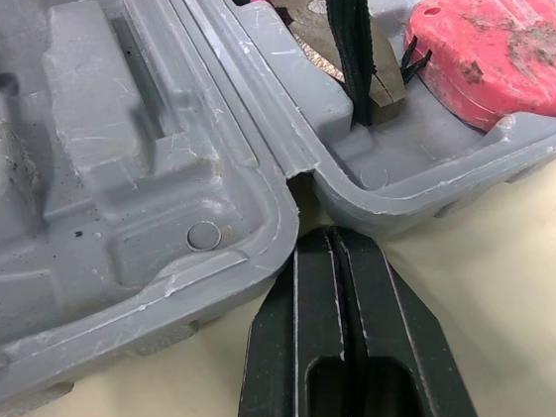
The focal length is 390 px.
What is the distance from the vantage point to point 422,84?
12.0 cm

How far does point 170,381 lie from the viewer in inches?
3.25

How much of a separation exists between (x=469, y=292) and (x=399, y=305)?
4.4 centimetres

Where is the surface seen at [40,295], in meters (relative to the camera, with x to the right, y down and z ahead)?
(-0.051, 0.019, 0.084)

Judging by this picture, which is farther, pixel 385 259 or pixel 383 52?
pixel 383 52

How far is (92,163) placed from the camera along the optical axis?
0.288 ft

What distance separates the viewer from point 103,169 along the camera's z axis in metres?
0.089

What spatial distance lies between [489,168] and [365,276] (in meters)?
0.040

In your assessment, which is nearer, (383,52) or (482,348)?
(482,348)

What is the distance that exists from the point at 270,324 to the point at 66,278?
0.166ft

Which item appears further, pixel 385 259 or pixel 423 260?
pixel 423 260

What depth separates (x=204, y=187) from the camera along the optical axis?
0.097m

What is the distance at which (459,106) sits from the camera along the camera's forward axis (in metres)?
0.111

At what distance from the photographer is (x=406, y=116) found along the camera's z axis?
114 millimetres

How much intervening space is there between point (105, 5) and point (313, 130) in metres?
0.091

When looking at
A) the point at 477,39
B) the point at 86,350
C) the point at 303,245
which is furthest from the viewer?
the point at 477,39

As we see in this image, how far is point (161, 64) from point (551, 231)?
0.119 meters

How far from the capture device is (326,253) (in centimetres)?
8.1

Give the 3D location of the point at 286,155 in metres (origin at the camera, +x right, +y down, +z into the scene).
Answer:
(0.002, -0.012, 0.087)

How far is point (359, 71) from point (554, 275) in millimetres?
76

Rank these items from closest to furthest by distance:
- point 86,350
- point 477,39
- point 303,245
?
point 86,350
point 303,245
point 477,39

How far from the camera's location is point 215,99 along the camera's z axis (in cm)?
9.6

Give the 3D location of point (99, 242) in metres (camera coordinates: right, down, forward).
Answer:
(-0.041, 0.008, 0.091)
